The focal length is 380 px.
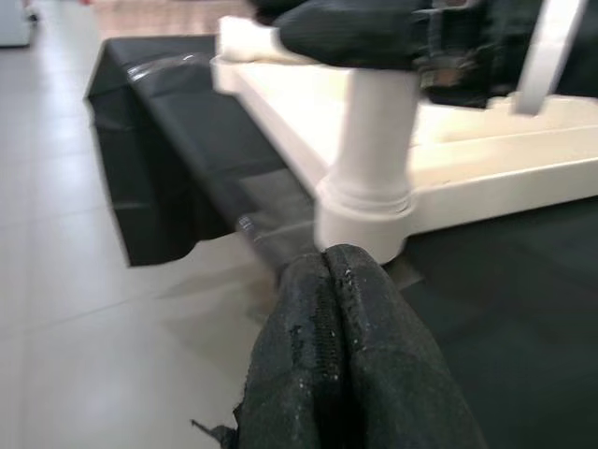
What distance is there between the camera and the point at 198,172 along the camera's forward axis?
0.269m

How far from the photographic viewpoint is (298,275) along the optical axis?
0.252ft

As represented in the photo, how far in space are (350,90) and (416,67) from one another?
1.13 inches

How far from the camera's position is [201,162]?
0.275m

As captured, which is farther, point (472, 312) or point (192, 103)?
point (192, 103)

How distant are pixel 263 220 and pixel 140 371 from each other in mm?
727

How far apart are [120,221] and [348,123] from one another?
667mm

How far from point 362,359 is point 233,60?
33.3 cm

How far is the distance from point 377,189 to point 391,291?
0.107 metres

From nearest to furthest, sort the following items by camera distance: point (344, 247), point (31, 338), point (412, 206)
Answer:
1. point (344, 247)
2. point (412, 206)
3. point (31, 338)

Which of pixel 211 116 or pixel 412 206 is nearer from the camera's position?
pixel 412 206

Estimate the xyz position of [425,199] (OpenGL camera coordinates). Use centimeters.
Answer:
(6.6, 1.5, -20.4)

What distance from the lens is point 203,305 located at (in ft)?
3.016

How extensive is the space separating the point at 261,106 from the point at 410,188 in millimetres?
173

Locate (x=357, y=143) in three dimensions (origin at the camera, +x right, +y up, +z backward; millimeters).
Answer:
(24, 36, -167)

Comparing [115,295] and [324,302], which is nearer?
[324,302]

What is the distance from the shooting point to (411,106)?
0.497 feet

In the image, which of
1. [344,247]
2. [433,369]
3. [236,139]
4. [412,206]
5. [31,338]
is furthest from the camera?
[31,338]

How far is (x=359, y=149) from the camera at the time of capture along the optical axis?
0.552 feet

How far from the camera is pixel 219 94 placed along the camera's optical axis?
368 mm

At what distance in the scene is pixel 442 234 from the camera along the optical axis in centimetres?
22.9

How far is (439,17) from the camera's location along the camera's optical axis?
4.82 inches

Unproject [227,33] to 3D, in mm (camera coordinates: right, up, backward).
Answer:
(-64, 164, -323)
